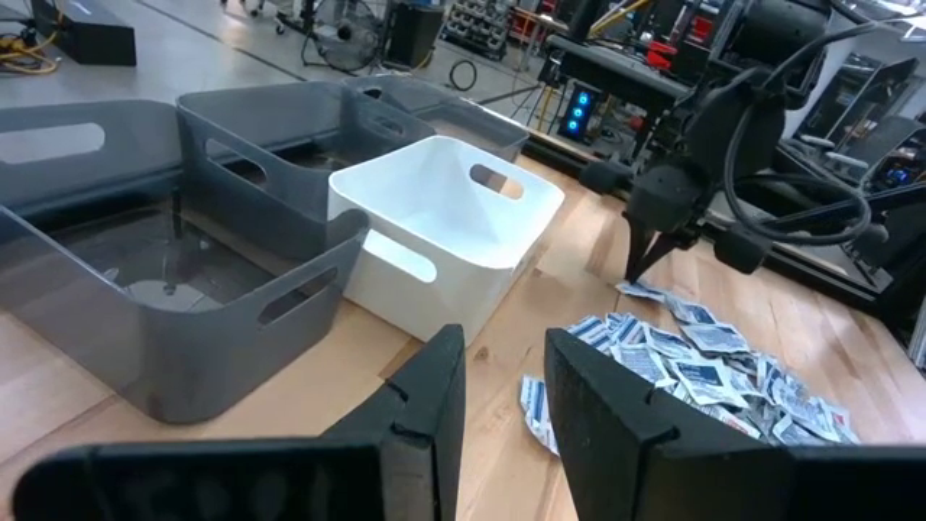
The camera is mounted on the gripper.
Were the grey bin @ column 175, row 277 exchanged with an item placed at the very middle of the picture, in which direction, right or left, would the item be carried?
left
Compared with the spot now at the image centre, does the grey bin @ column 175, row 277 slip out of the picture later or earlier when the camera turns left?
later
